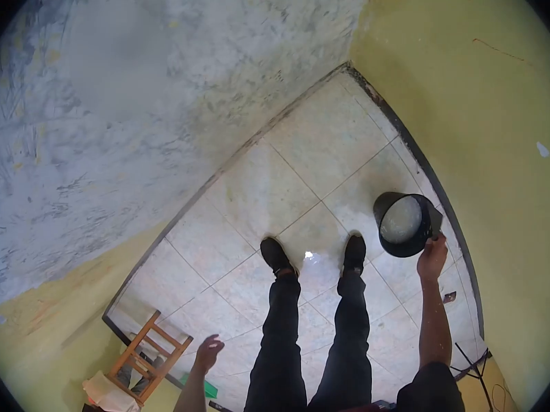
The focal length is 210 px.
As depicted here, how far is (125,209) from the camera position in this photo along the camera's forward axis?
415mm

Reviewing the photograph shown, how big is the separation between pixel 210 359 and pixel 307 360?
101.2 cm

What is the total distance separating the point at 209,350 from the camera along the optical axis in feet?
1.587

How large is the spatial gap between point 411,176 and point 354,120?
1.143ft

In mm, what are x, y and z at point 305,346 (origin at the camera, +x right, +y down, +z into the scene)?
(199, 915, 1137)

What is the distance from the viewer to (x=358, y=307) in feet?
2.272

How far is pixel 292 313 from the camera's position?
2.378 feet

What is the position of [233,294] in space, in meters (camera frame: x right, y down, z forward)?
(-0.235, 0.503, 1.112)

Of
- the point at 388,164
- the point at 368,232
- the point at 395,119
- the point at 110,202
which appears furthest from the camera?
the point at 368,232

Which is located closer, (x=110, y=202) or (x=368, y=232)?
(x=110, y=202)

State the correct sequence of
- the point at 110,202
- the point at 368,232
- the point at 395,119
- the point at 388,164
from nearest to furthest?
1. the point at 110,202
2. the point at 395,119
3. the point at 388,164
4. the point at 368,232

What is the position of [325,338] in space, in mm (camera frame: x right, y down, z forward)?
(308, 816, 1090)

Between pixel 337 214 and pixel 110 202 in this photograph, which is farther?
pixel 337 214

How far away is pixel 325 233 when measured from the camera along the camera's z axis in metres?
0.924

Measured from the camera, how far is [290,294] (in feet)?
2.610

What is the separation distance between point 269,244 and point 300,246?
0.142m

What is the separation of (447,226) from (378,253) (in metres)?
0.406

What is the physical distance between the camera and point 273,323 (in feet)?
2.242

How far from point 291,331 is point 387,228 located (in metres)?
0.516

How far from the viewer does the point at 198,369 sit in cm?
42.2

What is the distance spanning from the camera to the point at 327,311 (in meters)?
1.027

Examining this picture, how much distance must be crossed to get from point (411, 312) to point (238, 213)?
1.138 metres
